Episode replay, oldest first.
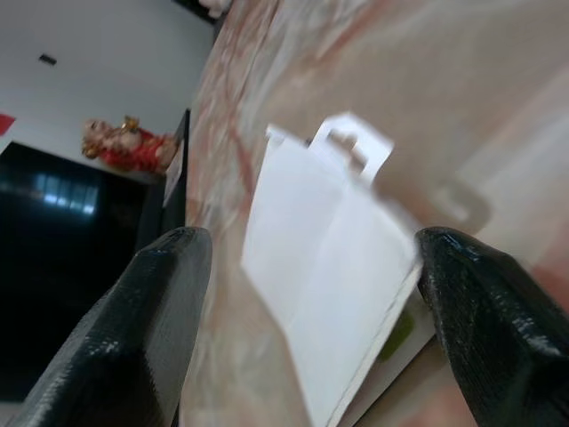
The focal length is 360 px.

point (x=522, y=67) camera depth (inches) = 5
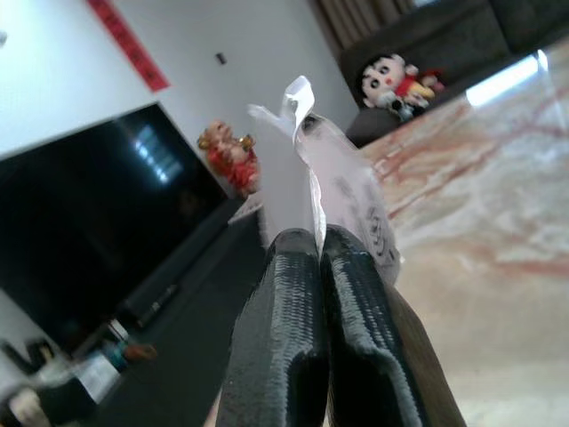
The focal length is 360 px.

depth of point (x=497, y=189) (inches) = 14
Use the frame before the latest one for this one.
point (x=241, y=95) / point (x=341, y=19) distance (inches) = 7
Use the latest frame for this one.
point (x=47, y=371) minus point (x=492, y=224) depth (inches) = 26
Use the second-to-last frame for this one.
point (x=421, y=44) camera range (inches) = 6
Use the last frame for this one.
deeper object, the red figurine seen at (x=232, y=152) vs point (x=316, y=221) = red figurine seen at (x=232, y=152)
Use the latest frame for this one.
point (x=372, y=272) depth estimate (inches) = 3
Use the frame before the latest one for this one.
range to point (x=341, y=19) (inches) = 10
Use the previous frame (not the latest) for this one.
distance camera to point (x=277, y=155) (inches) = 7
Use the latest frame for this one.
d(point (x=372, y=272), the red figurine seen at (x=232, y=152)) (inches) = 65
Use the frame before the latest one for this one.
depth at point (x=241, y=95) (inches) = 16
